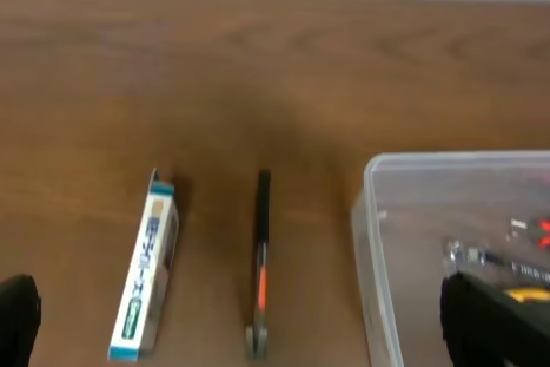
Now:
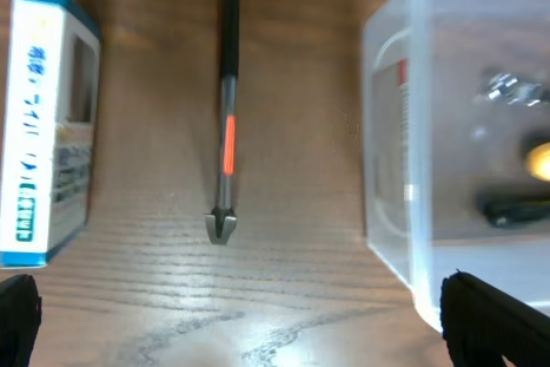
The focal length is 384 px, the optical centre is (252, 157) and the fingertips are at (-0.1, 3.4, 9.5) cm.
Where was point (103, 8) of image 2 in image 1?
[182, 202]
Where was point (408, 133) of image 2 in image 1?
[375, 281]
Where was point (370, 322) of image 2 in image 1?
out of view
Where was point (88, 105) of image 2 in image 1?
[169, 262]
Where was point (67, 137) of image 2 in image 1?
[160, 275]
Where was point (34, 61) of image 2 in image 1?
[152, 225]
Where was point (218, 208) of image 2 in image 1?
[256, 327]
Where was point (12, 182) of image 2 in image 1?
[127, 297]
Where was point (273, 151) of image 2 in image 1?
[295, 298]
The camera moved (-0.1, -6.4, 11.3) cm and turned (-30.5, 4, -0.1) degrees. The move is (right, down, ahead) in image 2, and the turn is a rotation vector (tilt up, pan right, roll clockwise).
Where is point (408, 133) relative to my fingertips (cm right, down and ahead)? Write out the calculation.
In image 1: (375, 281)
Lens distortion: small
With the camera's turn undone = (375, 281) rotated by (30.5, -4, 0.1) degrees = (343, 71)
Disparity in x = 343 - 408 = -65 px
Pixels from centre = 343 - 252 = 91 px
Depth = (focal length * move right - pixels from centre * move ahead) / disparity = (384 * (-0.1) - 91 * 11.3) / (-65) = (-38.4 - 1028.3) / (-65) = -1066.7 / (-65) = 16.4 cm
Right of the camera = (x - centre x) * depth / focal length = (408 - 252) * 16.4 / 384 = 6.7 cm
Down from the camera = (y - centre y) * depth / focal length = (133 - 157) * 16.4 / 384 = -1.0 cm
From the fingertips = (right, down, depth) - fingertips = (6.7, -1.0, 16.4) - (-0.1, 3.4, 9.5) = (6.8, -4.4, 6.9) cm
If I closed now, would that point be between the fingertips? no
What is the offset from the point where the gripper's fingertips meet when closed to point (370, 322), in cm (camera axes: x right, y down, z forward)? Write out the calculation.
In image 1: out of view, so can't triangulate
Depth by eye: about 27.7 cm
Right of the camera = (x - centre x) * depth / focal length = (370 - 252) * 27.7 / 384 = 8.5 cm
Down from the camera = (y - centre y) * depth / focal length = (322 - 157) * 27.7 / 384 = 11.9 cm
From the fingertips = (right, down, depth) - fingertips = (8.5, 11.9, 27.7) - (-0.1, 3.4, 9.5) = (8.6, 8.5, 18.2) cm
If I closed now, would that point be between the fingertips? no
